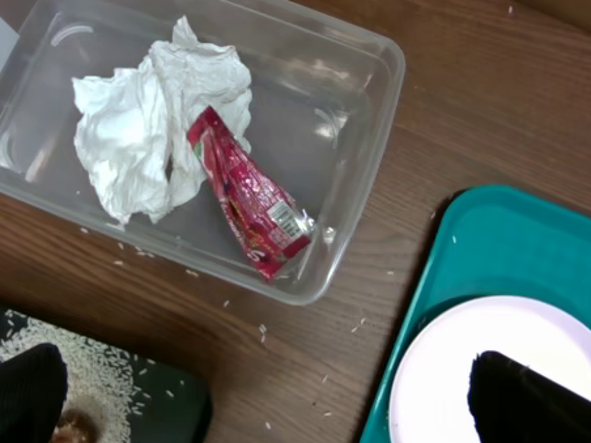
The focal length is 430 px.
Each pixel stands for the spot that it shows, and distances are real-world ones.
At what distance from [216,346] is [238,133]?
17.8 centimetres

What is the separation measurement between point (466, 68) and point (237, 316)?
30.8cm

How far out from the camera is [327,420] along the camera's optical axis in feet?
1.124

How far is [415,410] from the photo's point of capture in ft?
1.123

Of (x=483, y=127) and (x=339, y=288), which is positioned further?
(x=483, y=127)

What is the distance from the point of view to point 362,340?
0.355 m

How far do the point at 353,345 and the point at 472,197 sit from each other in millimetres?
161

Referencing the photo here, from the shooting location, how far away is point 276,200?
0.347 meters

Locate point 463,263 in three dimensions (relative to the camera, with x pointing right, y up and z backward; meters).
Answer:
(0.142, -0.035, -0.369)

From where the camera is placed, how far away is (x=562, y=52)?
1.348 feet

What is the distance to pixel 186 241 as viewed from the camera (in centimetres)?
35.4

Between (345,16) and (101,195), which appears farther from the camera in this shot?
(345,16)

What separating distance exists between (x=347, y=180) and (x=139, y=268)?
0.192 metres

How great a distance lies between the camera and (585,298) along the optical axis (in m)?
0.370

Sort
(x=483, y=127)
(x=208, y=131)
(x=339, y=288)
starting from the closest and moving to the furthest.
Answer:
1. (x=208, y=131)
2. (x=339, y=288)
3. (x=483, y=127)

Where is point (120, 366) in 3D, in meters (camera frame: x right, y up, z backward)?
(-0.141, -0.117, -0.333)

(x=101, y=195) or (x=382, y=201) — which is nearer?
(x=101, y=195)

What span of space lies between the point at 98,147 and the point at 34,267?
0.116 meters

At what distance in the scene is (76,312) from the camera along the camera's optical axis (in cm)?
34.2

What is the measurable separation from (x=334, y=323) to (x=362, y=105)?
0.190 m

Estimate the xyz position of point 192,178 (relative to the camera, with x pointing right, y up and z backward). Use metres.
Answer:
(-0.084, 0.035, -0.342)

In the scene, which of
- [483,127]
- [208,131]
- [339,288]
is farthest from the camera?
[483,127]

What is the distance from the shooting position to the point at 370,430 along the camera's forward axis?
0.335 m
